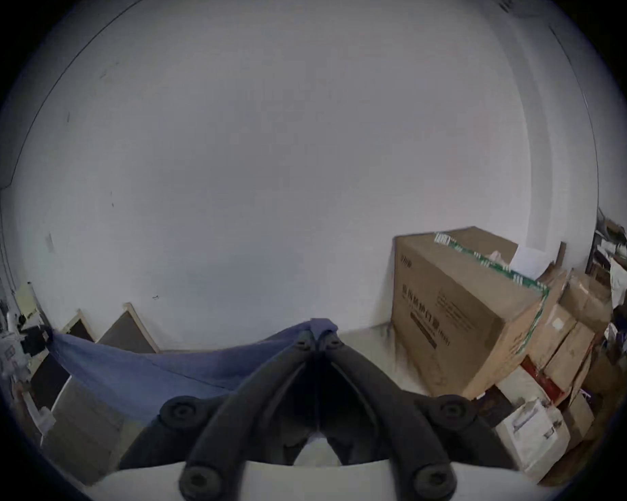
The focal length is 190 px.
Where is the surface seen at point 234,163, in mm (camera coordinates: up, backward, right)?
(331, -647, -301)

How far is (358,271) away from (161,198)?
36.96 inches

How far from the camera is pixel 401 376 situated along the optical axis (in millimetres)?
662

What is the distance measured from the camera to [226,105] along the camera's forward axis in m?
0.559

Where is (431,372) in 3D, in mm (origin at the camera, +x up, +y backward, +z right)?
(-477, -562, 461)

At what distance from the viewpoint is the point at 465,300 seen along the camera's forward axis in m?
0.412

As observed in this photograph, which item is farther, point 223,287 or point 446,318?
point 223,287

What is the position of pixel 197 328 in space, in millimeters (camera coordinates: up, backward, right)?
(-424, -887, -639)

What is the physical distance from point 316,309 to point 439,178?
33.29 inches

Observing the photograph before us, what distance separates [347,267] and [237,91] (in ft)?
2.843

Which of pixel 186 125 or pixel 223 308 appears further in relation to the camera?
pixel 223 308

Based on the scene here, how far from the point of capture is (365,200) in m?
0.743

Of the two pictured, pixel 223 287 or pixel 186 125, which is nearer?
pixel 186 125

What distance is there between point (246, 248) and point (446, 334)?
813 mm

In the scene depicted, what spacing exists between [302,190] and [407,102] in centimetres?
60.0

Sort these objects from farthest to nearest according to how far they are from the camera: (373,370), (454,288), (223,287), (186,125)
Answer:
(223,287) → (186,125) → (454,288) → (373,370)

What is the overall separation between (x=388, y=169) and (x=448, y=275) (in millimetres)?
466

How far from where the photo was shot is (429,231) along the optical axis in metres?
0.809

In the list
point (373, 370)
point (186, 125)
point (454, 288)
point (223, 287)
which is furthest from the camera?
point (223, 287)

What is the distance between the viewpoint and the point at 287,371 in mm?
72

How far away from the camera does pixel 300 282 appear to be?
33.26 inches

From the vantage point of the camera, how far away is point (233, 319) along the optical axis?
0.882 metres

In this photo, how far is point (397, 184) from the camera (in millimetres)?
725
